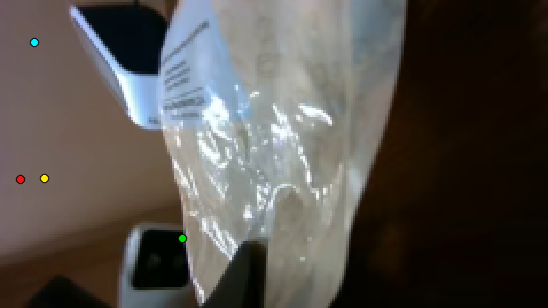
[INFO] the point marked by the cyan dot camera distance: 335 millimeters
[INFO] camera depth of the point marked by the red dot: 559 millimeters
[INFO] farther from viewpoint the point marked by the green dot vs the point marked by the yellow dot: the point marked by the yellow dot
